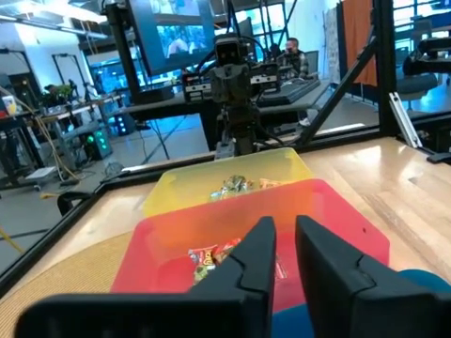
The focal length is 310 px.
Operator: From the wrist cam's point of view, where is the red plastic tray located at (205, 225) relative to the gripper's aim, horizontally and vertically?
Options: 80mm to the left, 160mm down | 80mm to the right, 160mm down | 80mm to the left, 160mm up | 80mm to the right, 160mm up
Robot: 80mm to the left, 160mm down
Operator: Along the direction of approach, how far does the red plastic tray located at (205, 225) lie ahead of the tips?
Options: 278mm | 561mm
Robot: 278mm
